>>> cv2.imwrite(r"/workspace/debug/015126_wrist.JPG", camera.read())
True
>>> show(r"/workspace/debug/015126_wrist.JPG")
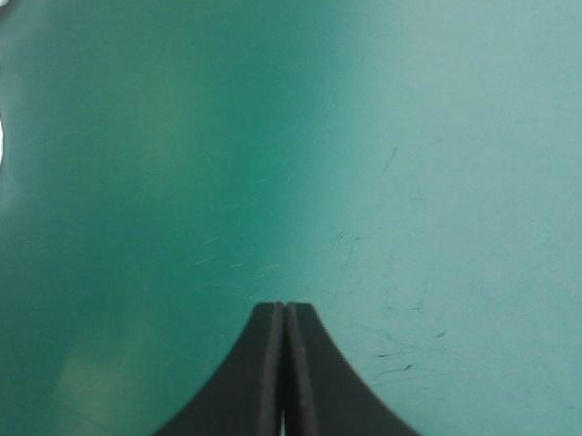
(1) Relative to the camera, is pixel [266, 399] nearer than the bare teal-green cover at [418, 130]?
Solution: yes
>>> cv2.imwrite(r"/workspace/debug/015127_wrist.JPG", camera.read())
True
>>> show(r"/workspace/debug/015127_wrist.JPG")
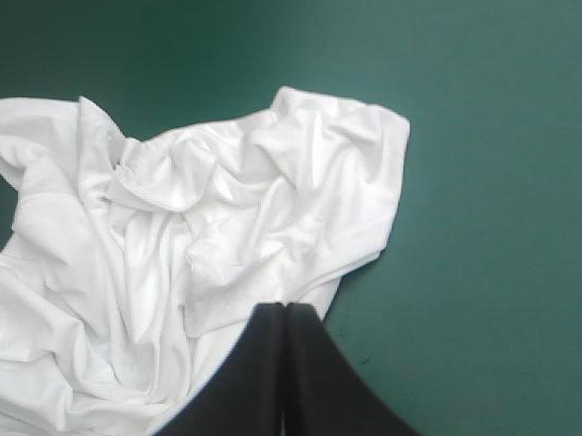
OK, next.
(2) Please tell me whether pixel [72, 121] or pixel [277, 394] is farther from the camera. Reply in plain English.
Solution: Farther: pixel [72, 121]
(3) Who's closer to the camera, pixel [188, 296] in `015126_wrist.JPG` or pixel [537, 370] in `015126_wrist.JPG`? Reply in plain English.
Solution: Pixel [537, 370] in `015126_wrist.JPG`, I think.
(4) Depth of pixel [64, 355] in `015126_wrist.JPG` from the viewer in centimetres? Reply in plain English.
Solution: Approximately 41.8 cm.
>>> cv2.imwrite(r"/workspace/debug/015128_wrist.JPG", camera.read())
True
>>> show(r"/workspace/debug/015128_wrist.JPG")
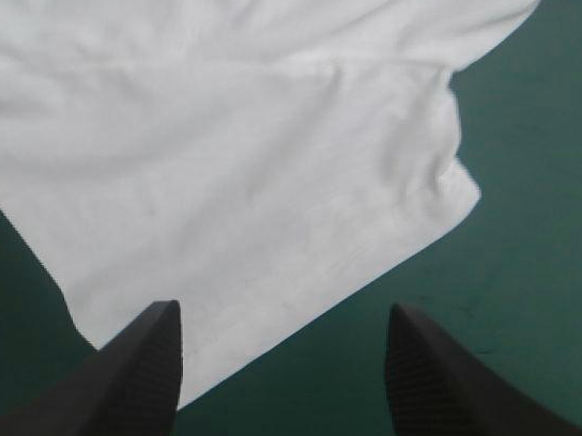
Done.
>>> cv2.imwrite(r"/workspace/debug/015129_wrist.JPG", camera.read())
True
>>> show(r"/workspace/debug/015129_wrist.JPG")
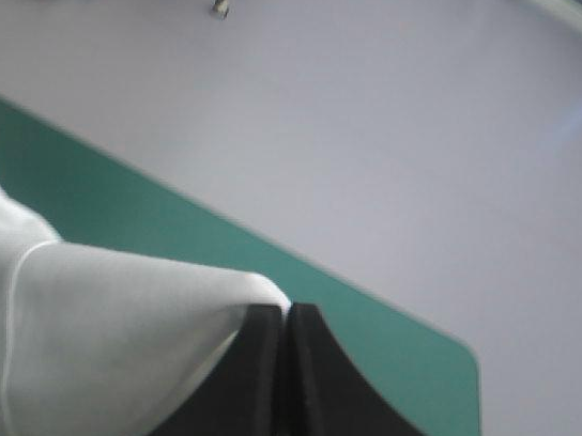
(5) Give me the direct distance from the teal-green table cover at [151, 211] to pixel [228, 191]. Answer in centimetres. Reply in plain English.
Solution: It comes to 101.0 cm.
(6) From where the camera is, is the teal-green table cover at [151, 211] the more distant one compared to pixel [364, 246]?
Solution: no
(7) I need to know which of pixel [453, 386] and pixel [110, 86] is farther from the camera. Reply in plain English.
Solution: Probably pixel [110, 86].
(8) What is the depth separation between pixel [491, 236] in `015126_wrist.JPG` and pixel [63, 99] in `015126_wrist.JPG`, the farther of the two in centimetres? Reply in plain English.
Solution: 12.4 cm, approximately.
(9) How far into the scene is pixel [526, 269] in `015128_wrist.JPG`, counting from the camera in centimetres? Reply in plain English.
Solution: Its depth is about 24.3 cm.
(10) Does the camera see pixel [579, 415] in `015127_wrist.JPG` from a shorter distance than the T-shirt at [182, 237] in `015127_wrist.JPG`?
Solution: yes
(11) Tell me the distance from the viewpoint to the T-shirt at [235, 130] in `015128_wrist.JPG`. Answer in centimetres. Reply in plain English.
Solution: Roughly 23.4 cm from the viewpoint.
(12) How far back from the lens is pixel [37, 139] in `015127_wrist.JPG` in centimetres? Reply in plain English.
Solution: That's 44.3 cm.
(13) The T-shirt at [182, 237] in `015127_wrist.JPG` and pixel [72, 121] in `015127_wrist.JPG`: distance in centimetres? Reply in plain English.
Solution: The distance is about 15.0 cm.
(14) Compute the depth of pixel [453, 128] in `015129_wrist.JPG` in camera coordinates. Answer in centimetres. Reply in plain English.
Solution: Somewhere near 271.4 cm.
